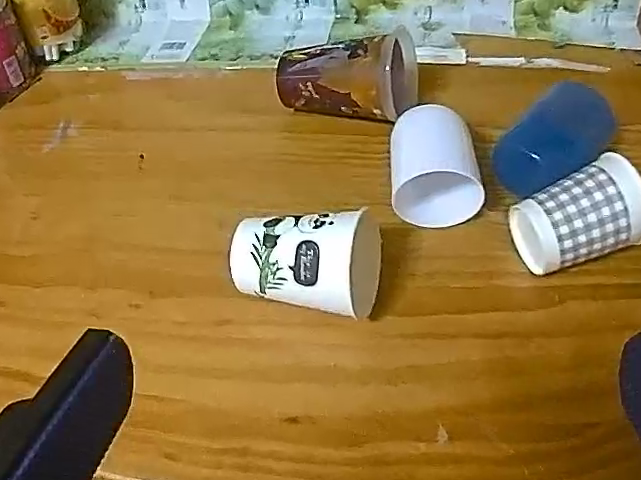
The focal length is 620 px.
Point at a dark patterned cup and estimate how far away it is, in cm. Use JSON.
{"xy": [346, 87], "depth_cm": 51.7}
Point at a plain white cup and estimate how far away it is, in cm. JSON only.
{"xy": [434, 167], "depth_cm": 42.7}
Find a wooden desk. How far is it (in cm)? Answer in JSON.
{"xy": [193, 378], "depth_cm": 36.5}
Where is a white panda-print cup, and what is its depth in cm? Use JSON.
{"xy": [306, 260], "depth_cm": 36.7}
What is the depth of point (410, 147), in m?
0.452
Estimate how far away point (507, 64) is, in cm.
62.7
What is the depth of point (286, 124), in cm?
56.0
